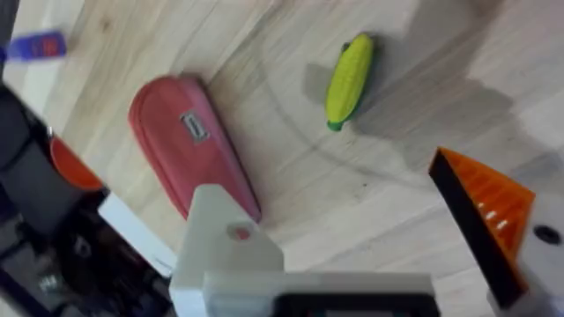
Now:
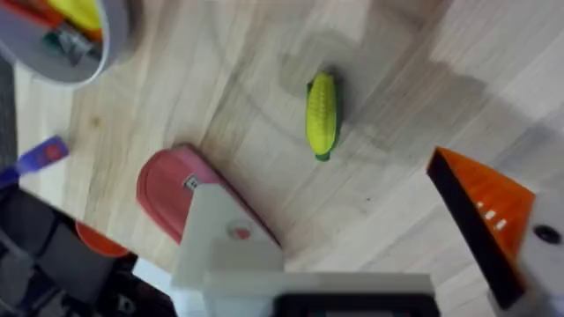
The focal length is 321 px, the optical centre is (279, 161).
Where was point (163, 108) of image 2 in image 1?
[183, 30]
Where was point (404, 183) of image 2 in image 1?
[409, 177]
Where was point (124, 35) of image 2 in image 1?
out of view
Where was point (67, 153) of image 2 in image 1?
[65, 52]
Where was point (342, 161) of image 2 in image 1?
[353, 136]
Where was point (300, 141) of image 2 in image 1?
[317, 104]
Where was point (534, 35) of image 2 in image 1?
out of view
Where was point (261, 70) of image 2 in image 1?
[300, 15]
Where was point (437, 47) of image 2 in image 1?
[492, 39]
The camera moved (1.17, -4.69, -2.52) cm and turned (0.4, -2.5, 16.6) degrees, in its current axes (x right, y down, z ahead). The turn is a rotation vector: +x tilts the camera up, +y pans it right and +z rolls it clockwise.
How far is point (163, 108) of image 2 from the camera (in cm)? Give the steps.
Match in image 1: (183, 30)
Lens distortion: small
With the camera's turn undone = (183, 30) rotated by (-0.4, 2.5, -16.6) degrees = (166, 65)
Disparity in y = 65 − 108 = -43 px
Pixels from centre = 65 − 161 = -96 px
Depth = (focal length × move down − pixels from centre × move ahead) ÷ disparity = (321 × (-4.69) − (-96) × (-2.52)) ÷ (-43) = (-1505.49 − 241.92) ÷ (-43) = -1747.41 ÷ (-43) = 40.6 cm
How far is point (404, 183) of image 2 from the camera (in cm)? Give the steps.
Match in image 1: (409, 177)
Lens distortion: small
With the camera's turn undone = (409, 177) rotated by (-0.4, 2.5, -16.6) degrees = (425, 139)
Disparity in y = 139 − 183 = -44 px
Pixels from centre = 139 − 161 = -22 px
Depth = (focal length × move down − pixels from centre × move ahead) ÷ disparity = (321 × (-4.69) − (-22) × (-2.52)) ÷ (-44) = (-1505.49 − 55.44) ÷ (-44) = -1560.93 ÷ (-44) = 35.5 cm
